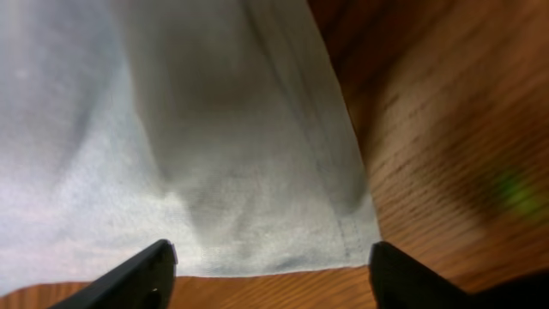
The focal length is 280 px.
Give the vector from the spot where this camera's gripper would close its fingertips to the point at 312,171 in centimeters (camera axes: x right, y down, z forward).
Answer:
(1.5, -2.8, 0.8)

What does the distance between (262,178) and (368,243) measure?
2.29 inches

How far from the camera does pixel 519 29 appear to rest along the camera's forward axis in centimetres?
7.1

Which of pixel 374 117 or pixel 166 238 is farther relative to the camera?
pixel 166 238

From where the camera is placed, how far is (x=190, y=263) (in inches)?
5.67

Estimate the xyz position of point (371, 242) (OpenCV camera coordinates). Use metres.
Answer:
(0.044, 0.039, 0.123)

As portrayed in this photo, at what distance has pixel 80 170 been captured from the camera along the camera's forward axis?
0.367 ft

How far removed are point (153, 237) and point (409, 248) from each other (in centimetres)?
11.9

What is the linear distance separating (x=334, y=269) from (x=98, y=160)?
0.12 meters

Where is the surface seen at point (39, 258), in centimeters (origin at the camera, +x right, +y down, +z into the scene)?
(-12.9, 5.9, 15.3)

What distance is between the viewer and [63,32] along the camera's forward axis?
3.16 inches

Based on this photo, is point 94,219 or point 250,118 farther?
point 94,219

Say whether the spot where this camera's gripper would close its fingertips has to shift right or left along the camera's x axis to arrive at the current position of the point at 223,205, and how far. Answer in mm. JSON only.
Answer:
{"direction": "left", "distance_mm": 20}

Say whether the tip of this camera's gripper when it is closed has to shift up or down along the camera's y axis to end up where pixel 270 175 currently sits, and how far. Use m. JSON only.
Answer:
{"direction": "up", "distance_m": 0.026}

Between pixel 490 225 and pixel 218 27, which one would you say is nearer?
pixel 218 27

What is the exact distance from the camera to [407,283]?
0.230 ft

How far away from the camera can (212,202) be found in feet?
0.38

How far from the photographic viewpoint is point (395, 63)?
0.08m

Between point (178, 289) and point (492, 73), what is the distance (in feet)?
0.57

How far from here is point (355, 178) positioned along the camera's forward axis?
0.338ft

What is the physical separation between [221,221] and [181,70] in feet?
0.22

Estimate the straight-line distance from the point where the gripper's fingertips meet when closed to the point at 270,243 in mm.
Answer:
35

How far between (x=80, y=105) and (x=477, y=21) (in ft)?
0.40

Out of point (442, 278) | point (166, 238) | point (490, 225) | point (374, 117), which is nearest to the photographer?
point (442, 278)

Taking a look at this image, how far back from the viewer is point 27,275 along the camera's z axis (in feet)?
0.54

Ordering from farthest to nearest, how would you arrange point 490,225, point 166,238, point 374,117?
point 166,238 → point 490,225 → point 374,117

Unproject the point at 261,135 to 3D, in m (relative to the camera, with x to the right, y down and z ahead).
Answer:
(-0.004, -0.006, 0.096)
